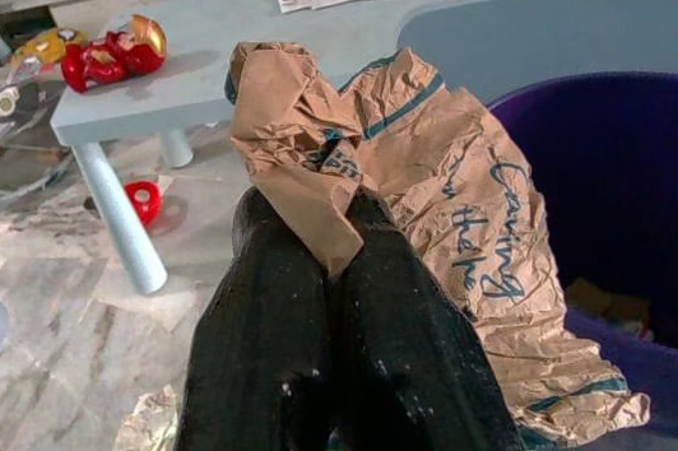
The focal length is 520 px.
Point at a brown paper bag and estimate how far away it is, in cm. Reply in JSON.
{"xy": [396, 135], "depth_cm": 11.7}
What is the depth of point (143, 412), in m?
0.92
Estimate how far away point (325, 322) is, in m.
0.06
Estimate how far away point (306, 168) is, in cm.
8.4
